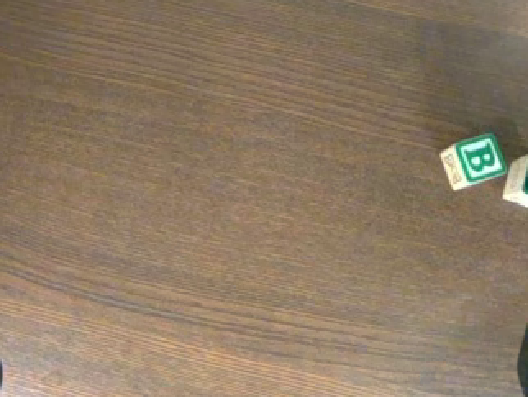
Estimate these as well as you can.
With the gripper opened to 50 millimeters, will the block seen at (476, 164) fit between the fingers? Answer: Yep
